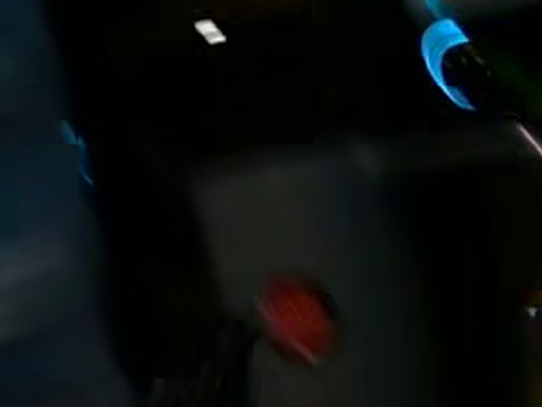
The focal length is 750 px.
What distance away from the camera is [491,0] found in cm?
46.5

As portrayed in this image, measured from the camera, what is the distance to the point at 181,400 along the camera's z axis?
0.082 meters

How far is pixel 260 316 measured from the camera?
0.398 m

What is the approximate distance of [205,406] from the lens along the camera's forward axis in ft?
0.267

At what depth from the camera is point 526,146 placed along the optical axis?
0.313 meters

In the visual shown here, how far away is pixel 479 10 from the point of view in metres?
0.466

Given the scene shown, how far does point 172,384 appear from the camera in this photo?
0.086 meters

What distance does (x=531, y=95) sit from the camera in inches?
16.21
